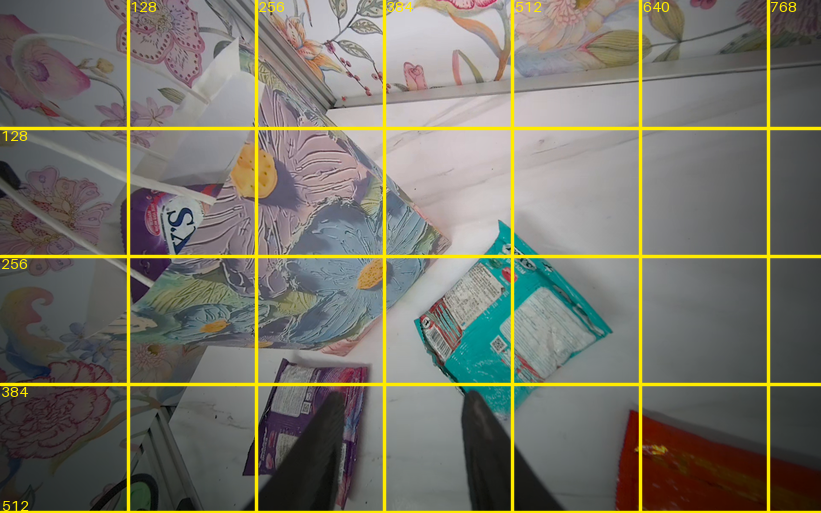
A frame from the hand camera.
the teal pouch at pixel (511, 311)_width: 14.5 cm.
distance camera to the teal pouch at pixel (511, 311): 27.4 cm.
